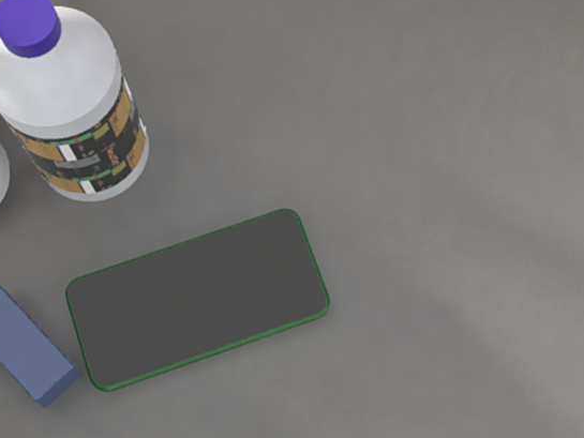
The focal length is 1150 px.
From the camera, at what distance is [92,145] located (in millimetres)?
634

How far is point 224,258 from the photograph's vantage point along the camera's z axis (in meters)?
0.687

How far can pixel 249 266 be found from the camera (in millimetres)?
685

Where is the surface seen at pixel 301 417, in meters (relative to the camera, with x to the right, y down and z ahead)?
(0.006, 0.114, 0.665)

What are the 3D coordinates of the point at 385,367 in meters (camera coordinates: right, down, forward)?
(0.054, 0.087, 0.672)

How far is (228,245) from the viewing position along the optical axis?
2.263ft

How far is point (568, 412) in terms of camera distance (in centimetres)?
66.1

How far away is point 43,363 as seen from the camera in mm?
653

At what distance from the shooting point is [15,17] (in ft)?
1.834

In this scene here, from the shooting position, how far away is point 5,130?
2.383ft

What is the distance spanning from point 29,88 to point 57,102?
0.051 feet

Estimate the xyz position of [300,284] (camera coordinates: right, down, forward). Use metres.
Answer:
(0.005, 0.039, 0.681)

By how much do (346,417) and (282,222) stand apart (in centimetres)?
12.2

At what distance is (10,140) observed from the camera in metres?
0.724
